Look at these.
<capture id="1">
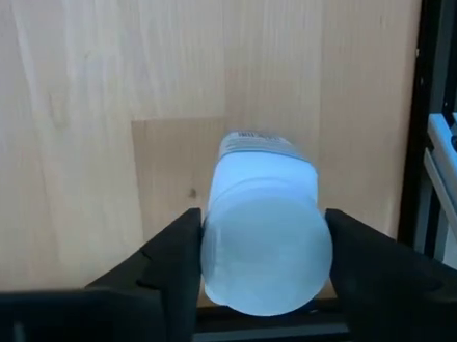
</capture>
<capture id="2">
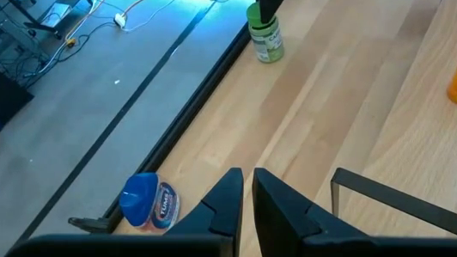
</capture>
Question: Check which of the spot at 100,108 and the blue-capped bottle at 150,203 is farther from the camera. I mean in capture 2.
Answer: the spot at 100,108

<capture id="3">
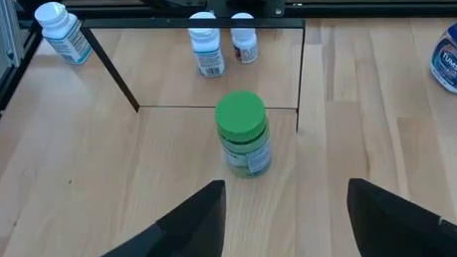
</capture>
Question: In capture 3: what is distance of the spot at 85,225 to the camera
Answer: 40.3 cm

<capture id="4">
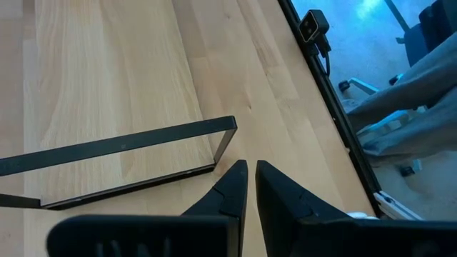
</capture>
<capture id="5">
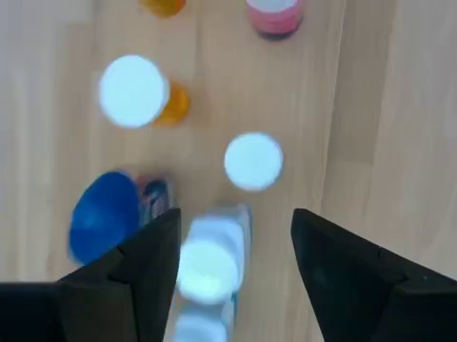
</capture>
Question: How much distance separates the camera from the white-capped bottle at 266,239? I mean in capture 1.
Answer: 9.2 cm

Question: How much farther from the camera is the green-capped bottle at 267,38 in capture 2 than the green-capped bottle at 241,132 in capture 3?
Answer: 19.1 cm

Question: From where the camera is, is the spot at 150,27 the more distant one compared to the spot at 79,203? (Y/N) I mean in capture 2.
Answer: Y

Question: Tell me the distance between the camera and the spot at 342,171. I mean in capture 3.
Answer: 38.6 cm

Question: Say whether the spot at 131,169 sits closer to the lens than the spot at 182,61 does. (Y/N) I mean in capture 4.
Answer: Y

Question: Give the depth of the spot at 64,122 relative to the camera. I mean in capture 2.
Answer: 201.1 cm

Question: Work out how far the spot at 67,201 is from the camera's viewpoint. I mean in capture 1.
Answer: 17.5 cm

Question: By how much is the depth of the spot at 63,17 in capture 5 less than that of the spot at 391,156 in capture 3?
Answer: 7.1 cm

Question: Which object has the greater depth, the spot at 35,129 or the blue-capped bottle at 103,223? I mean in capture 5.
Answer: the spot at 35,129

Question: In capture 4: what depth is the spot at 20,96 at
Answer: 32.8 cm

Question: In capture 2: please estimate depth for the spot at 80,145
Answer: 181.6 cm

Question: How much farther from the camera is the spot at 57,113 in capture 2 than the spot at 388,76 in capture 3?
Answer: 164.4 cm

